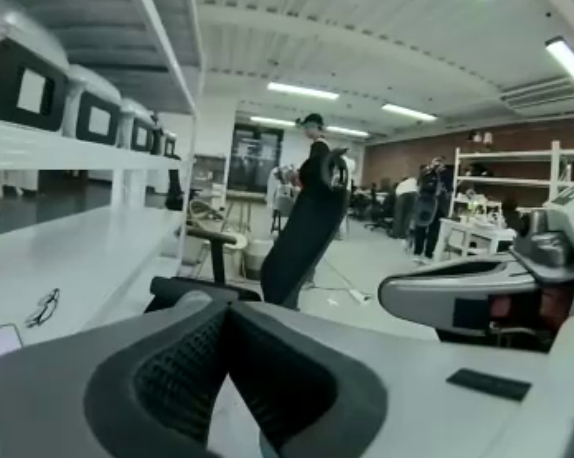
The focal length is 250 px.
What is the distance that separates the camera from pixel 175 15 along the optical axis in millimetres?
945

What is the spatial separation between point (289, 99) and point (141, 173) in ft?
11.447

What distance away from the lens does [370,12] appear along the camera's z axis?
210.3cm

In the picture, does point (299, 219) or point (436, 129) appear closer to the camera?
point (299, 219)

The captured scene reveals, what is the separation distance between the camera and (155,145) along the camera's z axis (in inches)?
48.74

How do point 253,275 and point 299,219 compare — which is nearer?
point 299,219

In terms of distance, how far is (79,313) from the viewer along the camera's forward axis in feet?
1.374

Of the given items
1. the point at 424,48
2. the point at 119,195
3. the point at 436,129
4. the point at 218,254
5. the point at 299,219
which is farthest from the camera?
the point at 436,129

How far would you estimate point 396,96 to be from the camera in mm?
4116

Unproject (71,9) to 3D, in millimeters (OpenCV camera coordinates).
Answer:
(-581, -613, 355)

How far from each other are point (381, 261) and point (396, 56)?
276.2 centimetres

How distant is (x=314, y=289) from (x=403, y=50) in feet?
10.255

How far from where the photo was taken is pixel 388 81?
3741 mm

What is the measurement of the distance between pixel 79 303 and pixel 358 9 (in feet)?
10.639

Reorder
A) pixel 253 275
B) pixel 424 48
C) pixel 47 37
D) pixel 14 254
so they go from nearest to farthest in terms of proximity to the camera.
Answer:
pixel 47 37, pixel 14 254, pixel 253 275, pixel 424 48

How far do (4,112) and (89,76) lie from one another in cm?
36.1

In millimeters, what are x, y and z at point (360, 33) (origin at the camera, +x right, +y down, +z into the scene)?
(1029, -2303, 2516)

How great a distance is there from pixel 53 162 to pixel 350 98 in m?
5.032

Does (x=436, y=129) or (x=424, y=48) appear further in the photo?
(x=436, y=129)

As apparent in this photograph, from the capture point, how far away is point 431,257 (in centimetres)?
395.2

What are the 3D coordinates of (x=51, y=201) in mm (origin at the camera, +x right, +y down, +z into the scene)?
(-3370, -253, 2605)

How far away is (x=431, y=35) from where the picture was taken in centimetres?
233.9

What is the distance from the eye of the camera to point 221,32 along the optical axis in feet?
8.502
